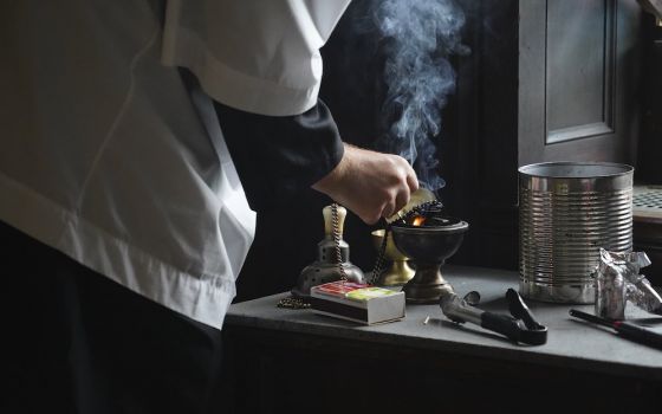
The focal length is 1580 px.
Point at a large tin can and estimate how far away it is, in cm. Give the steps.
Location: (570, 226)
Opposite edges: (542, 299), (596, 162)
Apparent size = sqrt((596 - 542)^2 + (299 - 162)^2) = 147 px
Physical size ≈ 19.4 cm
Depth = focal length * physical size / apparent size = 1580 * 19.4 / 147 = 208.5 cm
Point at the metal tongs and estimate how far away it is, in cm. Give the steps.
Location: (497, 321)
Opposite edges: (441, 301), (546, 331)
Apparent size = sqrt((546 - 441)^2 + (331 - 301)^2) = 109 px
Physical size ≈ 13.4 cm
Depth = focal length * physical size / apparent size = 1580 * 13.4 / 109 = 194.2 cm
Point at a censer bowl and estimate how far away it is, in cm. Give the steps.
Location: (428, 256)
Opposite edges: (419, 302), (443, 218)
Apparent size = sqrt((443 - 419)^2 + (302 - 218)^2) = 87 px
Physical size ≈ 11.7 cm
Depth = focal length * physical size / apparent size = 1580 * 11.7 / 87 = 212.5 cm
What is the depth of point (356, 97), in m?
2.344
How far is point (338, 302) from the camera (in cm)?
200.0
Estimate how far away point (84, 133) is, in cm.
162.8
